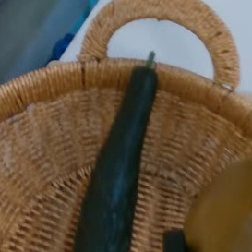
the camera and point (157, 101) less than 12in apart?

No.

Give me the range from the camera to point (71, 170). [inches]

16.3

Answer this for the image: point (31, 135) closer to the camera than point (231, 199)?

No.

Estimate the true distance between point (71, 170) and point (34, 19). [inches]

18.1

distance camera point (34, 19)
[inches]

32.5

